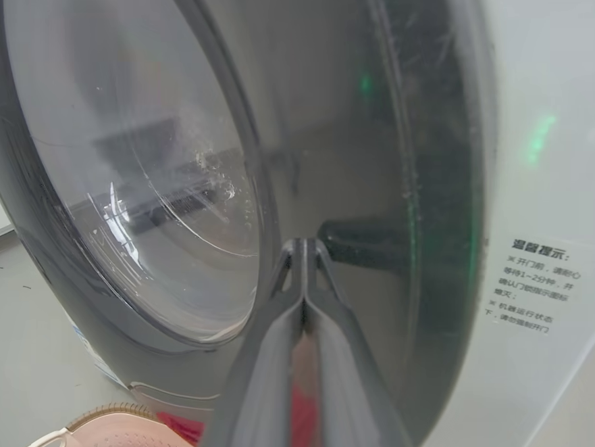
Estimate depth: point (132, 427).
Point (132, 427) sits about 41 centimeters away.

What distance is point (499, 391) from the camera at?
That's 16 centimeters.

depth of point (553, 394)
Approximately 16 centimeters.

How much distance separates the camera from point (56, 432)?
About 37 centimeters.

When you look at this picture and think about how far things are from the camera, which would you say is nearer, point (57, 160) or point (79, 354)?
The nearer one is point (57, 160).

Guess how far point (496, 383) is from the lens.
Depth: 16 centimeters.

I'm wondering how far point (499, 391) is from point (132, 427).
Just about 43 centimeters.

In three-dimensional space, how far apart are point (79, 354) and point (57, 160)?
The distance is about 51 centimeters.

